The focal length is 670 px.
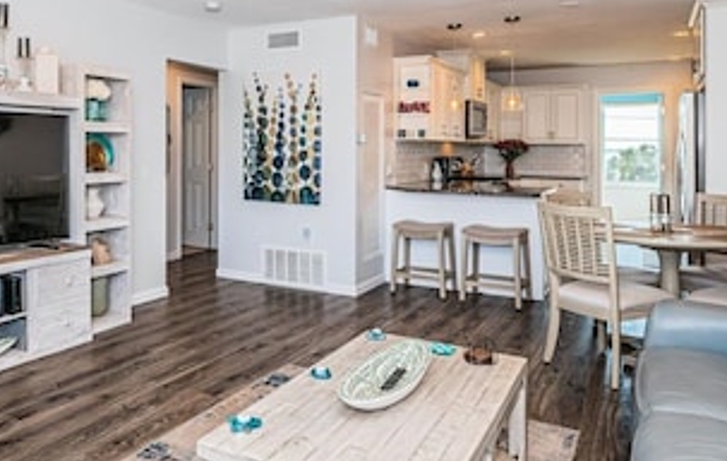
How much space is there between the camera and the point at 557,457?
296cm

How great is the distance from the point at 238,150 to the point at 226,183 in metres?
0.37

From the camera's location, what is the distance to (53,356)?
3.88m

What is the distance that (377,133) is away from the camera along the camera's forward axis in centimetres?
658

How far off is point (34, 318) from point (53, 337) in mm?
198

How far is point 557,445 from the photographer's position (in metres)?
3.08

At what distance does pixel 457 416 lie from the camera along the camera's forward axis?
6.92ft

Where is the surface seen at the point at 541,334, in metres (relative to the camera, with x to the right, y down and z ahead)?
(1.18, 0.72, 4.92)

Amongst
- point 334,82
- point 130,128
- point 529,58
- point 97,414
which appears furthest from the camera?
point 529,58

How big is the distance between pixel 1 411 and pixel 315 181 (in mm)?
3709

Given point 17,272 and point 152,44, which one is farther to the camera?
point 152,44

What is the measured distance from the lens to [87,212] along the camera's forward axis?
4.47 metres

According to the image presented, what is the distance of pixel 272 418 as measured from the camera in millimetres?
1988

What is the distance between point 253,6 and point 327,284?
252 cm

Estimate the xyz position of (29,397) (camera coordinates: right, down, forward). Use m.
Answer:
(-1.72, 0.86, 3.22)

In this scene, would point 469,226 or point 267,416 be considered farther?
point 469,226

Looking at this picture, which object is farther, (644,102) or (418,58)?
(644,102)

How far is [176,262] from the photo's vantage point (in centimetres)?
737

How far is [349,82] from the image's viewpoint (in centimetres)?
608

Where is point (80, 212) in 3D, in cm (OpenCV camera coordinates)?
(-193, -12, 430)

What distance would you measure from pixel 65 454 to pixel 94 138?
2634 mm

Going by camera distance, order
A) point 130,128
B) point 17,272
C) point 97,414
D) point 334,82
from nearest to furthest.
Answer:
1. point 97,414
2. point 17,272
3. point 130,128
4. point 334,82

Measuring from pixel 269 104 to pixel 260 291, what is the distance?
1.78m
